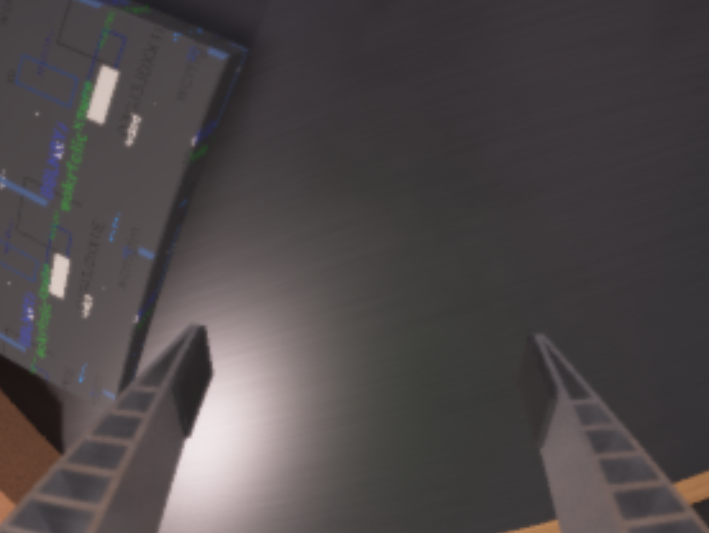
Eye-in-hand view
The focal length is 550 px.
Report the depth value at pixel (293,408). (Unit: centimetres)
Estimated at 23 centimetres.
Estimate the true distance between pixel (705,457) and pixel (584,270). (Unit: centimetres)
14 centimetres or so.
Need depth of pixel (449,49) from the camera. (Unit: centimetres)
That's 16 centimetres.
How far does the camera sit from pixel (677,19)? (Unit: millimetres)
About 145 millimetres.
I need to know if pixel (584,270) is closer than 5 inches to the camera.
no
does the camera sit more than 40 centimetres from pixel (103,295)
no
